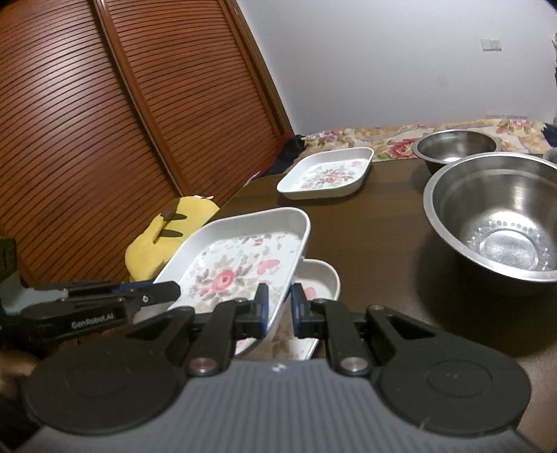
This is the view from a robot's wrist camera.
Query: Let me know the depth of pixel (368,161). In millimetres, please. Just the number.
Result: 375
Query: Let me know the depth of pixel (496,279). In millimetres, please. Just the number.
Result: 117
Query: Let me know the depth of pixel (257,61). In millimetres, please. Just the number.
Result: 1165
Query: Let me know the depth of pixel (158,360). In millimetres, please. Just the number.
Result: 54
